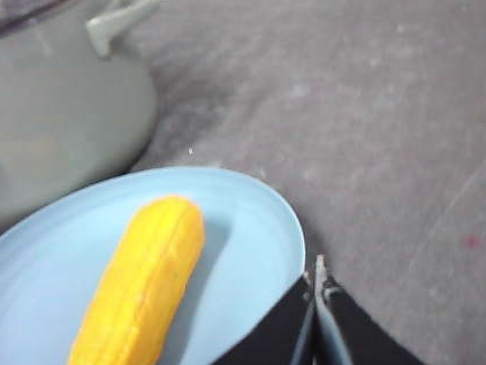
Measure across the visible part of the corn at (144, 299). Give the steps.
Physical span ≈ 4.0 cm
Edge pixels: (101, 281), (175, 312)
Span in the image = √((175 - 101)² + (312 - 281)²) = 80 px
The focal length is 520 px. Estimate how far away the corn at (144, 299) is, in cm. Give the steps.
Depth = focal length · physical span / span in the image = 520 · 4.0 / 80 = 26.0 cm
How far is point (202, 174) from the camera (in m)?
0.35
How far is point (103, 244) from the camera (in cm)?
33.4
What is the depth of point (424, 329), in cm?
25.5
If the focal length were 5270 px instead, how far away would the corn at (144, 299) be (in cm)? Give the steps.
Depth = focal length · physical span / span in the image = 5270 · 4.0 / 80 = 263.5 cm
